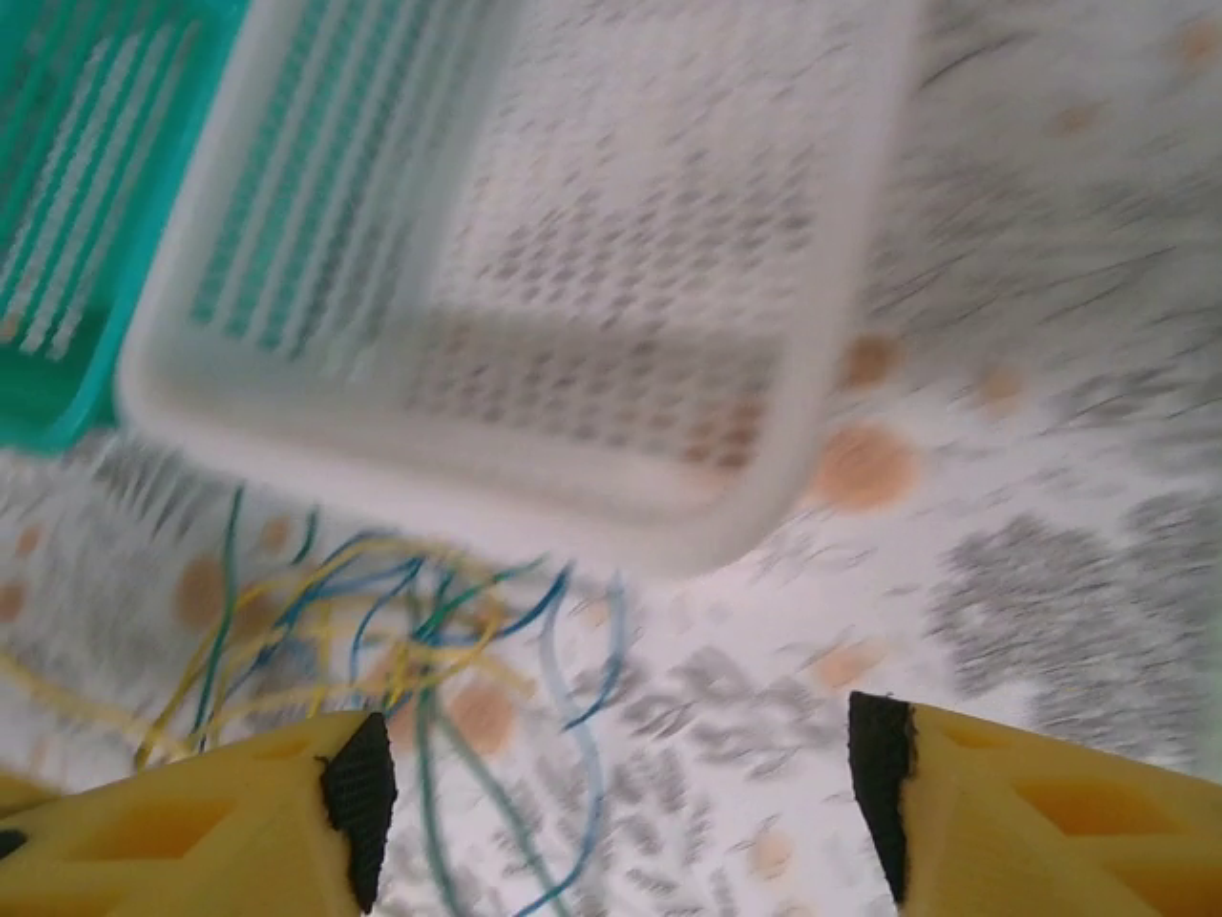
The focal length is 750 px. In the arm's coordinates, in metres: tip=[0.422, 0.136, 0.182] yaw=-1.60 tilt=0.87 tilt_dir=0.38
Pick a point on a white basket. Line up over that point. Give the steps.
White basket: at (499, 287)
Spot straight below the gripper: (847, 724)
Error right in the picture ≈ -0.130 m
Error up in the picture ≈ 0.189 m
Picture right, in the arm's axes = (cos(yaw), sin(yaw)) = (cos(-1.60), sin(-1.60)) = (-0.029, -1.000)
Picture up, in the arm's axes = (-sin(yaw), cos(yaw)) = (1.000, -0.029)
Move = error right · picture right + error up · picture up = -0.130 · (-0.029, -1.000) + 0.189 · (1.000, -0.029) = (0.193, 0.125) m
New position = tip + move = (0.422, 0.136) + (0.193, 0.125) = (0.615, 0.261) m
Distance to move = √(0.193² + 0.125²) = 0.230 m
Lined up already (within 0.02 m)? 0.230 ≥ 0.02, so no
